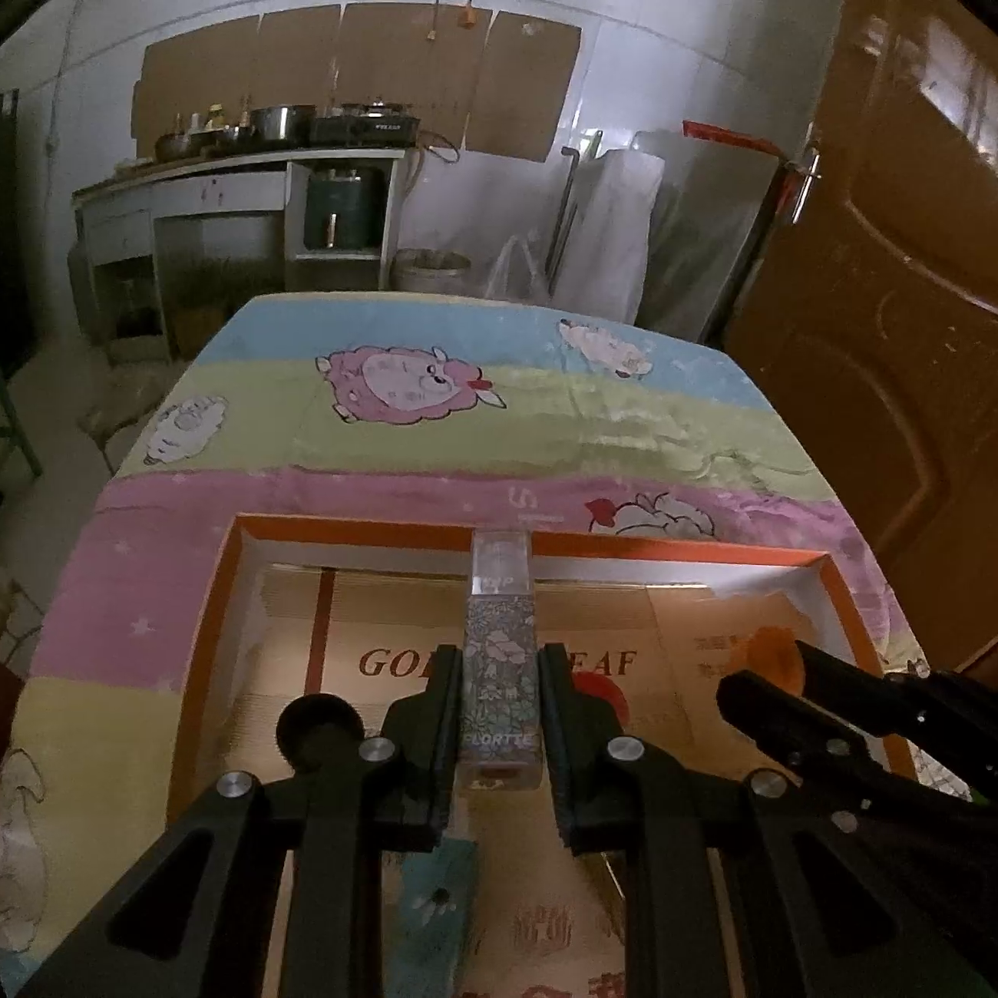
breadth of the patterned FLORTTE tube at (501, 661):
1.8 centimeters
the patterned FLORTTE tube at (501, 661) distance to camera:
11.4 centimeters
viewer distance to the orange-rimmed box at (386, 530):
17.9 centimeters
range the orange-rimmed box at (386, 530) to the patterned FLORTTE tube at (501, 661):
8.6 centimeters
